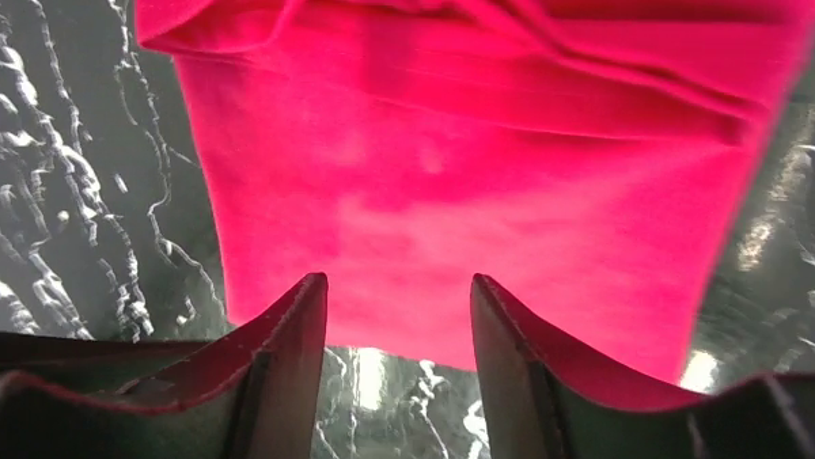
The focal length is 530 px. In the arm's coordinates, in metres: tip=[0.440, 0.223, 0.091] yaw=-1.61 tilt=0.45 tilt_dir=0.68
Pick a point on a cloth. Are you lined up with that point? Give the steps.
Cloth: pixel (516, 83)
Spot straight below the gripper: (450, 185)
Offset right in the image ≈ 0.020 m
Offset up in the image ≈ 0.042 m
Image right, in the arm's axes = (cos(yaw), sin(yaw)) = (cos(-1.61), sin(-1.61)) = (-0.039, -0.999)
Image up, in the arm's axes = (-sin(yaw), cos(yaw)) = (0.999, -0.039)
Move = offset right · image right + offset up · image up = 0.020 · (-0.039, -0.999) + 0.042 · (0.999, -0.039) = (0.041, -0.022) m
New position = tip + move = (0.440, 0.223) + (0.041, -0.022) = (0.481, 0.201) m
Length of the move = √(0.041² + (-0.022)²) = 0.047 m
Lined up (within 0.02 m)? 0.047 ≥ 0.02, so no
